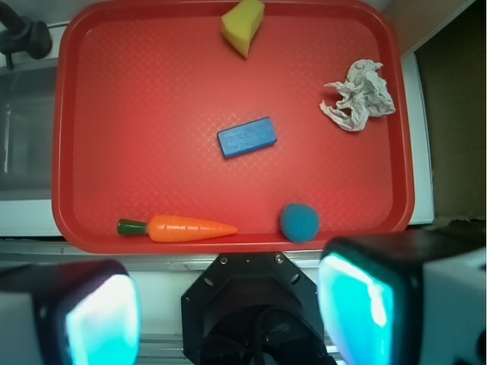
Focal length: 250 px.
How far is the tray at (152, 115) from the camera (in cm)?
28.1
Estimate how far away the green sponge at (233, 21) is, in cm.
27.6
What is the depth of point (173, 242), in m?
0.260
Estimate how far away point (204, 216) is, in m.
0.280
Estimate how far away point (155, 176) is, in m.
0.281
